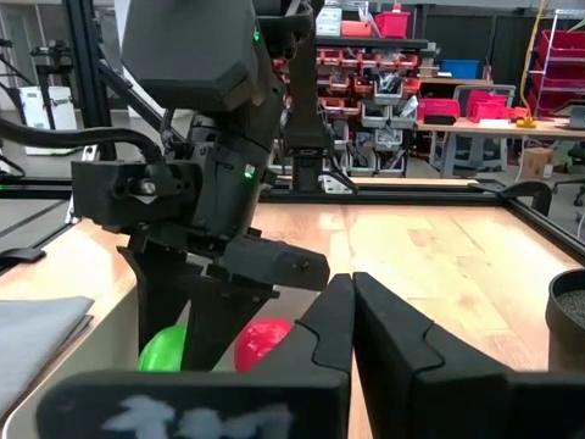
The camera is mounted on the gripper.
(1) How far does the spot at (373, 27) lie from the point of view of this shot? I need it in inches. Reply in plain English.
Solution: The spot at (373, 27) appears at a camera distance of 78.2 inches.
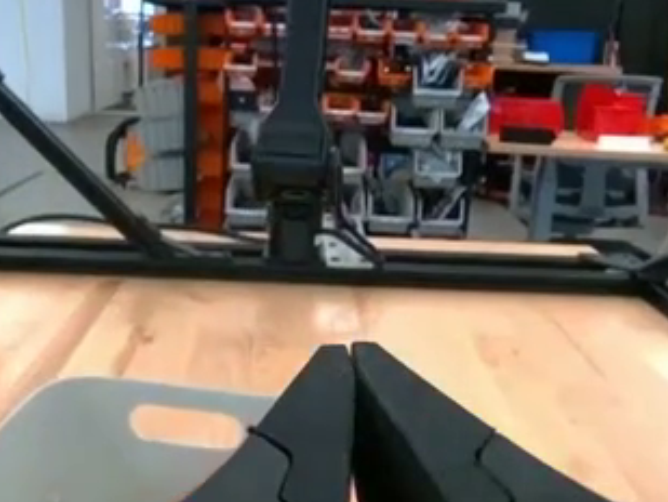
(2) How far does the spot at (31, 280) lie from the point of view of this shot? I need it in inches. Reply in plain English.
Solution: The spot at (31, 280) appears at a camera distance of 26.4 inches.
